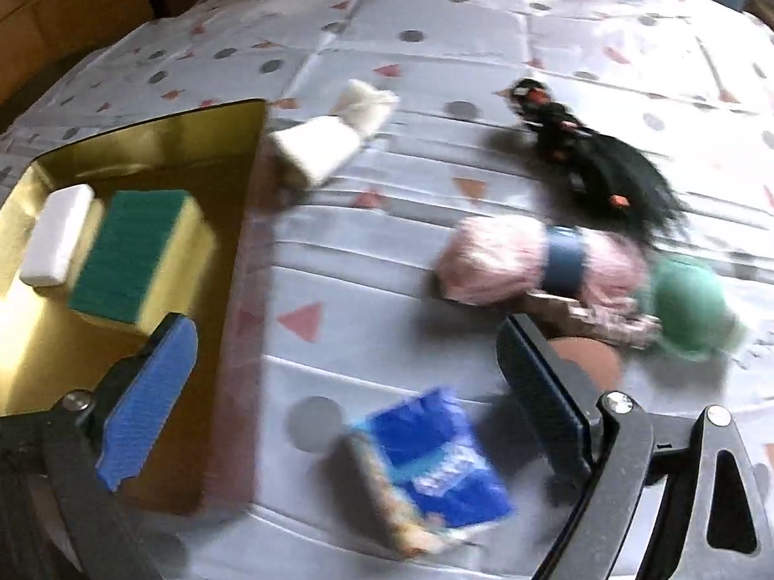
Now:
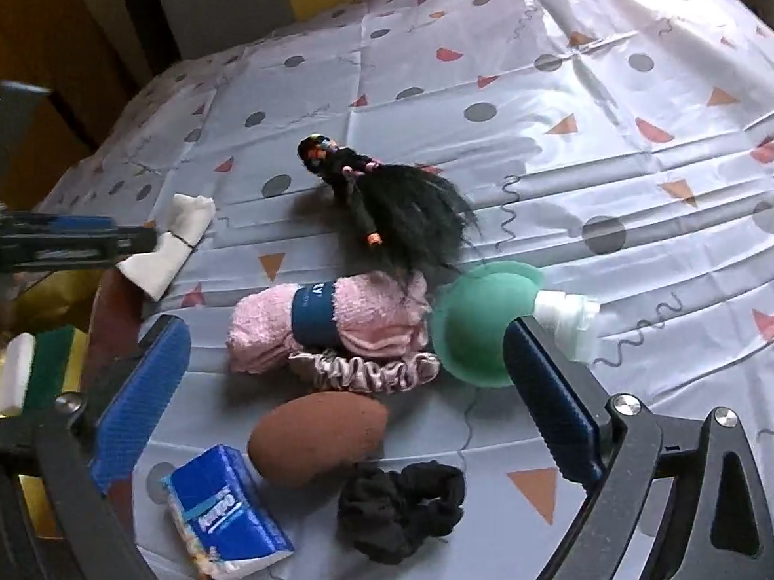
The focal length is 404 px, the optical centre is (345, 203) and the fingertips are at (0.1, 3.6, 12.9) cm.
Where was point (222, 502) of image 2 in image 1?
[454, 456]
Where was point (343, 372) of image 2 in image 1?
[596, 321]
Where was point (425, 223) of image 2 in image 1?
[659, 203]
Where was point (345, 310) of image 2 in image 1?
[595, 260]
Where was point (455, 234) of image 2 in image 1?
[664, 221]
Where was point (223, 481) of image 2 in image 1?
[454, 431]
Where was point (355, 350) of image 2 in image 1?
[590, 301]
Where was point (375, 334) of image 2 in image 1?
[612, 290]
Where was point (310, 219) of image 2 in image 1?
[509, 157]
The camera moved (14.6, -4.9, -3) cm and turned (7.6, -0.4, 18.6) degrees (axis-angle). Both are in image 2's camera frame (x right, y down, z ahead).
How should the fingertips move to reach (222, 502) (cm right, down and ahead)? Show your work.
In image 1: (454, 456)
Lens distortion: too large to triangulate
Depth ≈ 15.8 cm
Right of the camera ≈ -6.3 cm
Down from the camera ≈ 15.3 cm
From the fingertips = (right, down, depth) − fingertips = (-6.3, 15.3, 15.8) − (0.1, 3.6, 12.9) = (-6.4, 11.7, 2.9) cm
Between the fingers? no
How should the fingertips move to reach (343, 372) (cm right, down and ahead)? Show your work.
In image 1: (596, 321)
Lens distortion: too large to triangulate
Depth ≈ 19.1 cm
Right of the camera ≈ -0.1 cm
Down from the camera ≈ 8.5 cm
From the fingertips = (right, down, depth) − fingertips = (-0.1, 8.5, 19.1) − (0.1, 3.6, 12.9) = (-0.2, 4.9, 6.2) cm
Between the fingers? no
